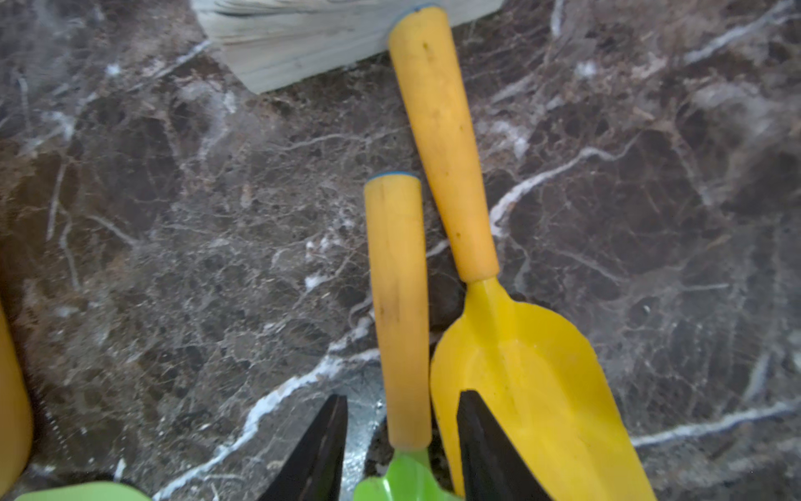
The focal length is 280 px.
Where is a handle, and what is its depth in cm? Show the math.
Position in the image: (421, 39)
Endpoints: (419, 152), (474, 139)
Apparent size = sqrt((474 - 419)^2 + (152 - 139)^2) = 57 px
Actual size ≈ 2.4 cm
Depth = focal length * actual size / apparent size = 280 * 2.4 / 57 = 11.8 cm
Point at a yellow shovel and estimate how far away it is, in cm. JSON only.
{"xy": [513, 352], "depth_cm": 12.0}
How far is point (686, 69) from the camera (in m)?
0.123
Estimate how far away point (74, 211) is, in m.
0.163
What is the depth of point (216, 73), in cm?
15.3
